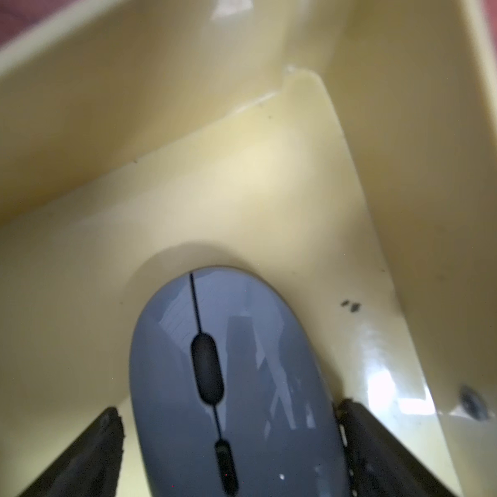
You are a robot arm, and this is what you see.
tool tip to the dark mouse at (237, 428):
0.5 in.
